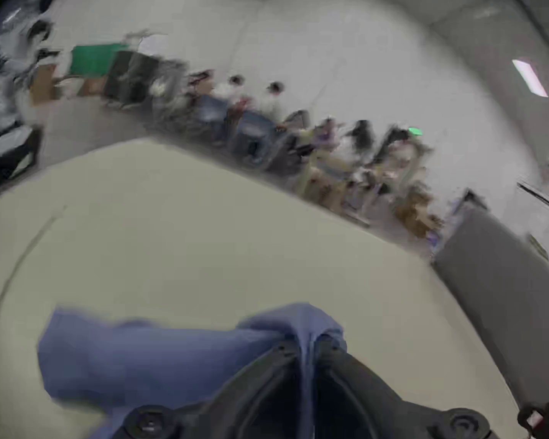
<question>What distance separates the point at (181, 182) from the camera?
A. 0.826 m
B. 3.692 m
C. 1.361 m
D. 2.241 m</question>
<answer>A</answer>
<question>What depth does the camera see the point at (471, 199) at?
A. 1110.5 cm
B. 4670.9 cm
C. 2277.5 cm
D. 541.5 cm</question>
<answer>D</answer>
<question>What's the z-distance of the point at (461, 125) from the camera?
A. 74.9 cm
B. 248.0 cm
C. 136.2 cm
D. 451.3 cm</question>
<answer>D</answer>
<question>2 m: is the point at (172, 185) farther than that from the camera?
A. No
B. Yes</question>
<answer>A</answer>
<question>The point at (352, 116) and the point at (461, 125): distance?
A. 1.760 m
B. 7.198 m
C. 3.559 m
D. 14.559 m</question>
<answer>C</answer>
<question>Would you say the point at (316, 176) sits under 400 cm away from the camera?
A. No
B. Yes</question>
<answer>B</answer>
